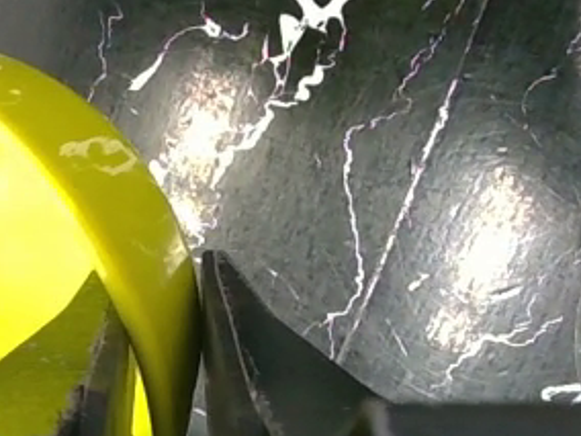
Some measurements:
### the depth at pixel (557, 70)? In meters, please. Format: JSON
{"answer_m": 0.242}

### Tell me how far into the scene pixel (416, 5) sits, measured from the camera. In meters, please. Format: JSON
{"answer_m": 0.246}

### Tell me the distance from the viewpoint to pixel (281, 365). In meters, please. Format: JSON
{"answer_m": 0.091}

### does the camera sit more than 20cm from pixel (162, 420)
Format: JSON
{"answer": false}

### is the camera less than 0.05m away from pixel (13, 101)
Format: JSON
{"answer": false}

